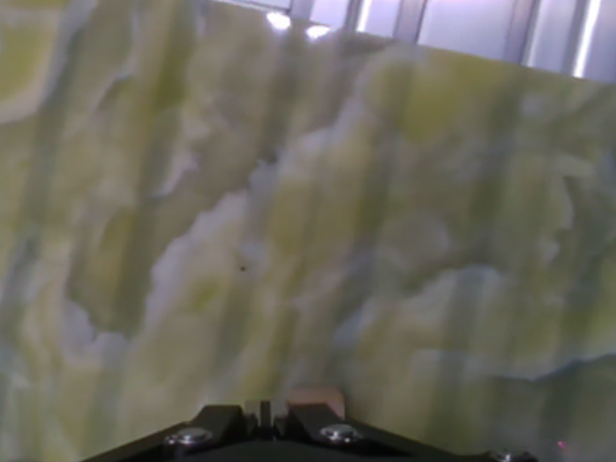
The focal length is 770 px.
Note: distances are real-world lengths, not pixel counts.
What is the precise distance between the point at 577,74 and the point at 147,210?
0.533 ft

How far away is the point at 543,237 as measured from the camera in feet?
0.921

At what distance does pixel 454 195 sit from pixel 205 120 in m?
0.094

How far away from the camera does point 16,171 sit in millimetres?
272

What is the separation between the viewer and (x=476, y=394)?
0.926 feet

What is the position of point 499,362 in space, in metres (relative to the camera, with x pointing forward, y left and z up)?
(0.282, -0.069, -0.047)

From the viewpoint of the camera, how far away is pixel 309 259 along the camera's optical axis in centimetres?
27.8

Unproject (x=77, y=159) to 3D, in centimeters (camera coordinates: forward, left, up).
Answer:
(27.3, 8.3, 2.6)

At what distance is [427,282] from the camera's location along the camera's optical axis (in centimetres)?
28.0

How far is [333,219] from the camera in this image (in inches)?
10.93

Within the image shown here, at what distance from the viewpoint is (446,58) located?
277mm

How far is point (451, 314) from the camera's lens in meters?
0.281

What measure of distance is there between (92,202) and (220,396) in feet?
0.275

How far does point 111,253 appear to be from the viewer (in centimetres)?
27.5

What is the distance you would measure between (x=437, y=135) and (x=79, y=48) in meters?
0.132

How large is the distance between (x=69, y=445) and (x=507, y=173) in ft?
0.608

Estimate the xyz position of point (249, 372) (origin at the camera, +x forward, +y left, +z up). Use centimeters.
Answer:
(27.9, 2.1, -5.1)

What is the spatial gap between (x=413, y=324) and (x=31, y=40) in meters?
0.171
